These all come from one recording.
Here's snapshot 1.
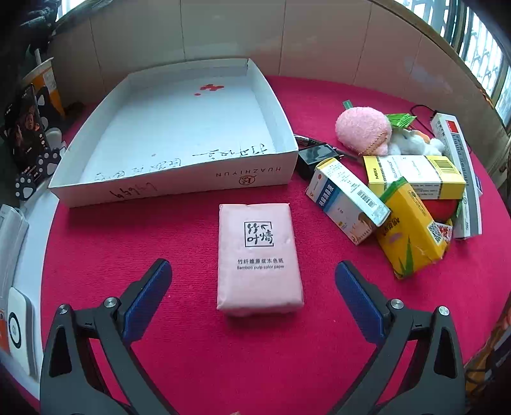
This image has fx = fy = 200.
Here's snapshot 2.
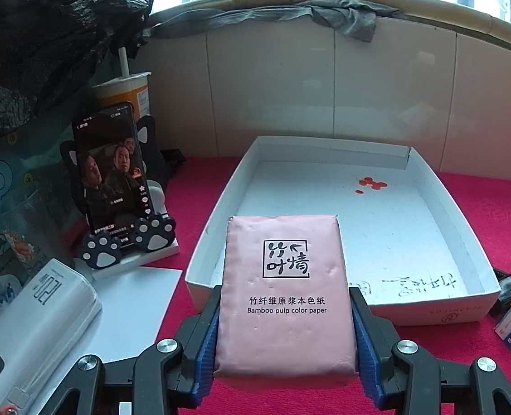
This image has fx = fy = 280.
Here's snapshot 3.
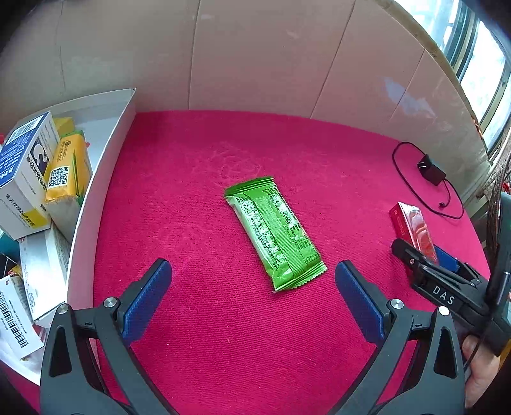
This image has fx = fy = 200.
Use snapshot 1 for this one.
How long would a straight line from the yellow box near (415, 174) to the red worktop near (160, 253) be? ~0.241 m
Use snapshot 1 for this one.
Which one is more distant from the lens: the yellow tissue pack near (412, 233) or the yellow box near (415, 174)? The yellow box sits farther back.
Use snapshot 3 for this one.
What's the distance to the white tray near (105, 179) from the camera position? The depth is 0.132 m.
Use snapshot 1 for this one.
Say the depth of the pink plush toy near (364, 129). Estimated at 0.182 m.
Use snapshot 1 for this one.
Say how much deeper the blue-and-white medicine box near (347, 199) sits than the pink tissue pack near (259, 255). About 0.023 m further away.
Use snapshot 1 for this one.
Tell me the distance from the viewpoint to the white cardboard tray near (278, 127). 0.195 m, roughly.
